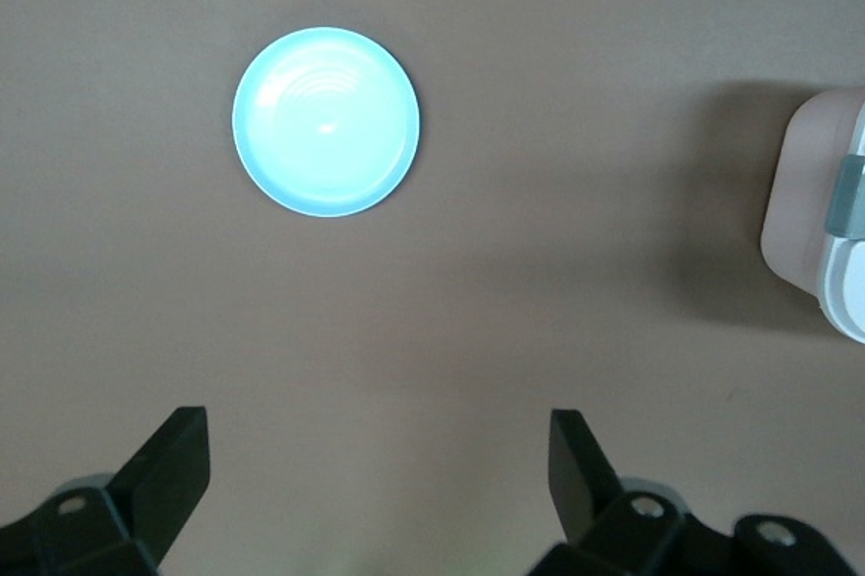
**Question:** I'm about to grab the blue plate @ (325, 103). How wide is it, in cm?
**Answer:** 18.5cm.

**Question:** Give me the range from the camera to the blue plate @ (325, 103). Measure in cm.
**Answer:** 58.4cm.

